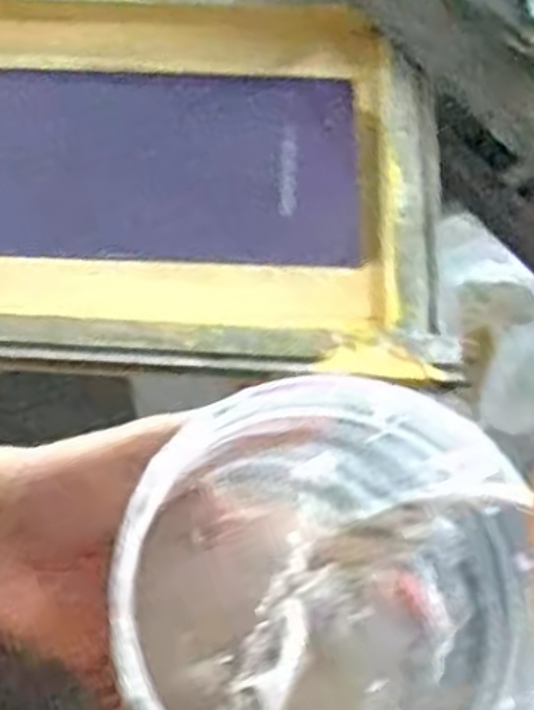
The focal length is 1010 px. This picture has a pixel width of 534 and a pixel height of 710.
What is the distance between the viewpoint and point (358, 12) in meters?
0.952

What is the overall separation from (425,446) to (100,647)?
5.18 inches

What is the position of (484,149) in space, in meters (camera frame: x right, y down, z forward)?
(0.191, -0.181, 0.888)

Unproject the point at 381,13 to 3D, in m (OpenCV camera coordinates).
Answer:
(0.108, -0.321, 0.935)

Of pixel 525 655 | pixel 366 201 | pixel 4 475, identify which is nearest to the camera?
pixel 525 655

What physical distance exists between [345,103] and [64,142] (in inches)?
10.53

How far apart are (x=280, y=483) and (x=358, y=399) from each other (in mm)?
71

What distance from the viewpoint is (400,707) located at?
1.200ft

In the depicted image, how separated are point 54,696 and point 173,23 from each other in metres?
0.893

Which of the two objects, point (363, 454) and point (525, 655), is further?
point (363, 454)

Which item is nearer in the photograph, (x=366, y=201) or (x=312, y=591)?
(x=312, y=591)

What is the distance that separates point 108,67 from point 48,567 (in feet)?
2.290

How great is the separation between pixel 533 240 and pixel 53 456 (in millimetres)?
598

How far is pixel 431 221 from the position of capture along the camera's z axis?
32.82 inches

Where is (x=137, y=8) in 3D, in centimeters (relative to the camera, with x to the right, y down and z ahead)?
(-12.7, -34.1, 96.8)

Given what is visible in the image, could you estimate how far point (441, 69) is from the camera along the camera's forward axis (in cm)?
89.2

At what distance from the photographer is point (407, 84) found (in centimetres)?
89.3

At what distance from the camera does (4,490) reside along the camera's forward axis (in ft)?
1.161

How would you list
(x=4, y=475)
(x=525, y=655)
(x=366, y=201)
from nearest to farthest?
(x=525, y=655) < (x=4, y=475) < (x=366, y=201)

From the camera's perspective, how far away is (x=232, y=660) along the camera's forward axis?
341 mm

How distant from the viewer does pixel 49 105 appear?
3.009ft

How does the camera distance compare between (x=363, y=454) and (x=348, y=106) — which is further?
(x=348, y=106)

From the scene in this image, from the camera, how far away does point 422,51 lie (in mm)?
882
